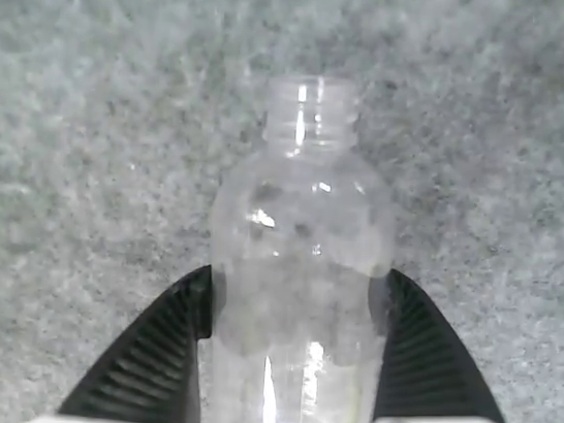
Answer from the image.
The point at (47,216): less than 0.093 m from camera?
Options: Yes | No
No
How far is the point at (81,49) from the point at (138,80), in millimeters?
13 mm.
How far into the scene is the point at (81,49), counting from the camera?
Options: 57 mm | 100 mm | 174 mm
100 mm
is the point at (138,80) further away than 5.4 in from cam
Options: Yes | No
No
